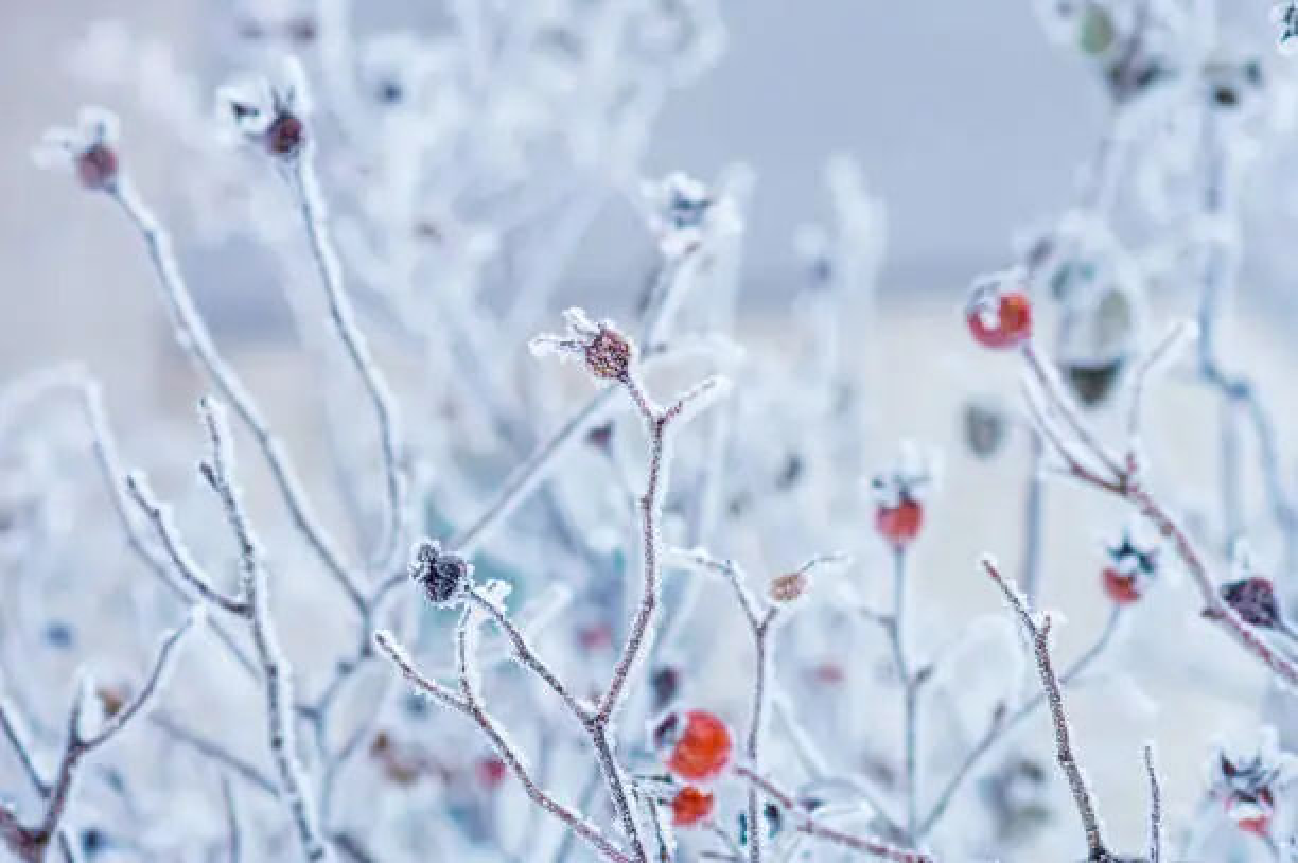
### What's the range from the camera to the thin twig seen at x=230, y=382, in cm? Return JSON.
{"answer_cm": 56.2}

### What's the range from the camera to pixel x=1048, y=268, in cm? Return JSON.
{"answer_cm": 68.9}

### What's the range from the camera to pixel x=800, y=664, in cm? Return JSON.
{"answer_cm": 80.3}

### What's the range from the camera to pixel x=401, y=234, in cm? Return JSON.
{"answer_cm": 79.6}

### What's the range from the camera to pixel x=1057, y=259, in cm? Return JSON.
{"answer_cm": 68.9}

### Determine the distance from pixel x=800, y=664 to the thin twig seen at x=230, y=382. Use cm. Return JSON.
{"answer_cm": 28.9}

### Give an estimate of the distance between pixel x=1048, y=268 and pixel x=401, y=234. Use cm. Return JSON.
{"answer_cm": 21.1}

